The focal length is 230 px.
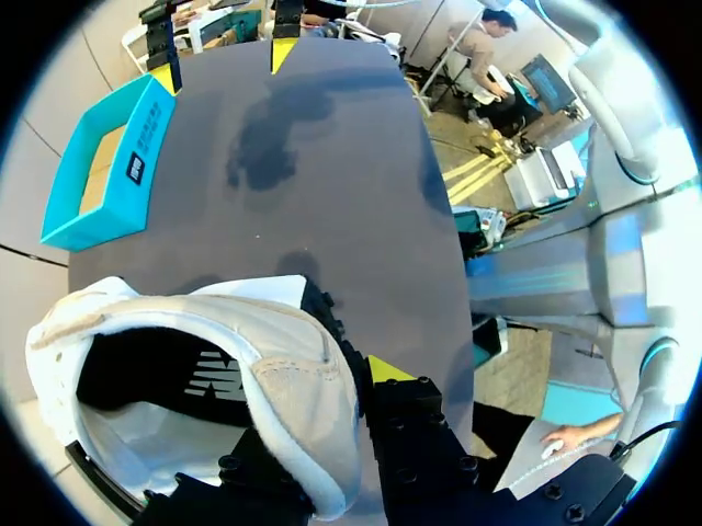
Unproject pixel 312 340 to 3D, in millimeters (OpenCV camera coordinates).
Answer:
(-14, 26, 82)

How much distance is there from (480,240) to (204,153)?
1.137m

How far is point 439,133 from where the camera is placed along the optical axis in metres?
1.498

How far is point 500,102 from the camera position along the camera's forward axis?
49.89 inches

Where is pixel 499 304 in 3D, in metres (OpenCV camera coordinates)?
(0.517, 0.121, 0.670)

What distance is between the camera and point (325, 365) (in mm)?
77

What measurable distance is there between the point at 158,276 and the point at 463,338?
616 millimetres

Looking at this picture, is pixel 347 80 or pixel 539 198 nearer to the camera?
pixel 347 80

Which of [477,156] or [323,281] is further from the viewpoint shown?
[477,156]

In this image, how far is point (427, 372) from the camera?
0.406 meters

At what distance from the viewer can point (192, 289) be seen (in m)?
0.335

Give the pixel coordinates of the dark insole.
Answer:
(144, 374)

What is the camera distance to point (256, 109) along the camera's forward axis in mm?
402

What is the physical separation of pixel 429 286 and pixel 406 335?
105mm

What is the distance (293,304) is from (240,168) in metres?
0.390

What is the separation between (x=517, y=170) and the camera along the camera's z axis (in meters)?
1.425

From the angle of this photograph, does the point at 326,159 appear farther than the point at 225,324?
Yes

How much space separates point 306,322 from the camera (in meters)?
0.089
